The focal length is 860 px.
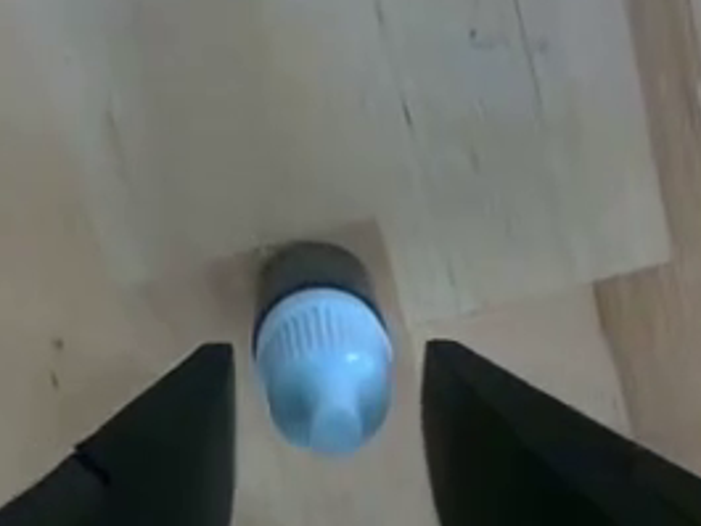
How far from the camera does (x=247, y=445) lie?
14.6 cm

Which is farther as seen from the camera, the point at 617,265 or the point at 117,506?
the point at 617,265

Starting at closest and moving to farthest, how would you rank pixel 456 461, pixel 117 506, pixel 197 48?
1. pixel 117 506
2. pixel 456 461
3. pixel 197 48

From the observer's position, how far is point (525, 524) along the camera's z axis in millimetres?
80

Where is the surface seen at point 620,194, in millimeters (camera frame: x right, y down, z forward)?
(42, -11, 139)

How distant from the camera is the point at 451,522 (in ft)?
0.325

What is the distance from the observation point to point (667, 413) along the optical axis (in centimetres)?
15.0

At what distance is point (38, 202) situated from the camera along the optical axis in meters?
0.132

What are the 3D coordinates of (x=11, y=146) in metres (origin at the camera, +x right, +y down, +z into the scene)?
(-0.053, -0.018, 0.130)

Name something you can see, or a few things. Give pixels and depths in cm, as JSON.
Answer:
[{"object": "small white-capped bottle", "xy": [324, 358], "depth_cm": 10.1}]

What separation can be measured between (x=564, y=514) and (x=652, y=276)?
0.079m

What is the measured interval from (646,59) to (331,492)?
0.086 metres

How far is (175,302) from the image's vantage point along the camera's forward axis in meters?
0.138

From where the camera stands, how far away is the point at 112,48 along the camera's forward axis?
5.01 inches

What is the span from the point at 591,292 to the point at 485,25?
0.151 feet

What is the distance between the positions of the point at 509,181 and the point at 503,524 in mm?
66

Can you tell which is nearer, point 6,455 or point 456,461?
point 456,461

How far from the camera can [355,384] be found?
0.328 ft
